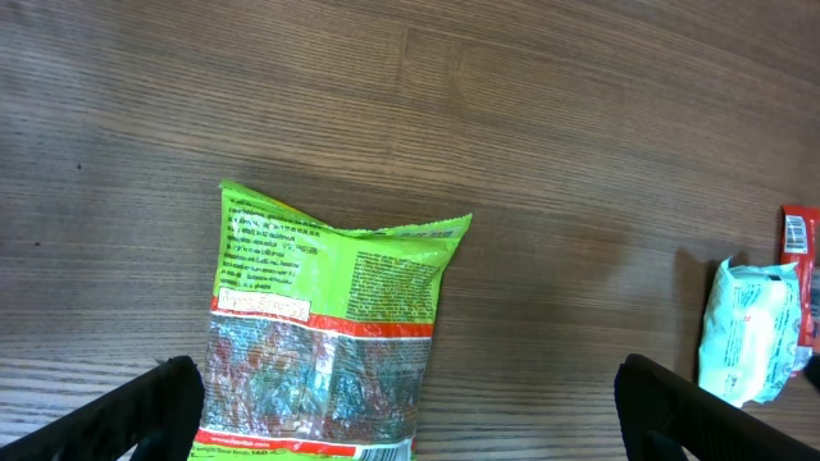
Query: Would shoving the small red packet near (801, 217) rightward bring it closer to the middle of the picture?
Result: No
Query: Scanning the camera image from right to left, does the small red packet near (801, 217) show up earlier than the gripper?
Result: Yes
